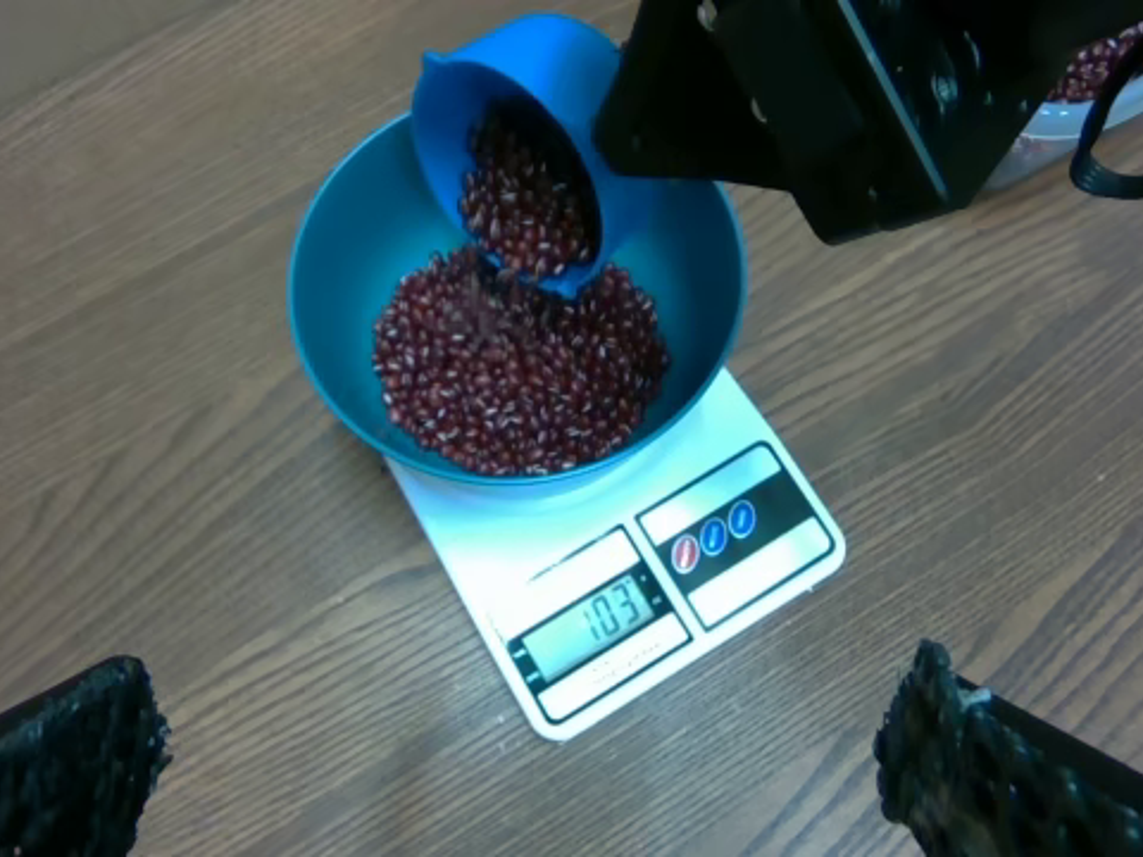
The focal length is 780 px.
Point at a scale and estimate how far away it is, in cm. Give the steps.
Position in the image: (620, 567)
Endpoints: (466, 608), (772, 432)
Apparent span = sqrt((772 - 466)^2 + (608 - 432)^2) = 353 px
True span: about 15.1 cm
Depth = focal length * true span / apparent span = 780 * 15.1 / 353 = 33.4 cm
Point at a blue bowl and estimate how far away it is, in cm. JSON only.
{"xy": [377, 224], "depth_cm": 32.2}
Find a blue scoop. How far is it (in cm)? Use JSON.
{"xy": [546, 60], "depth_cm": 22.5}
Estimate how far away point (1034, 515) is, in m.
0.341
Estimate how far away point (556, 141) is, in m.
0.257
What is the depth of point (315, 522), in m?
0.357
